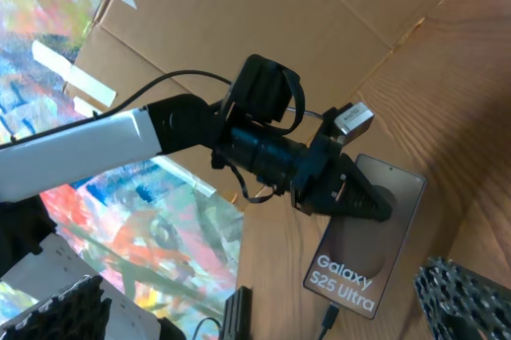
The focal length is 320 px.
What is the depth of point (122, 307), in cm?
41.3
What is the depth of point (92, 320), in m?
0.09
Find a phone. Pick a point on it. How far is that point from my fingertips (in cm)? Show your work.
Where the fingertips would meet: pixel (247, 293), depth ≈ 9.5 cm
Phone: pixel (357, 251), depth ≈ 32.4 cm
Ahead = object depth - fingertip depth = 32.4 - 9.5 = 22.9 cm
Right of the fingertips ≈ 11.1 cm
Down from the fingertips ≈ 4.2 cm
Distance = √(ahead² + right² + down²) = √(22.9² + 11.1² + 4.2²) = 25.8 cm
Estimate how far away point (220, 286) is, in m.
1.17
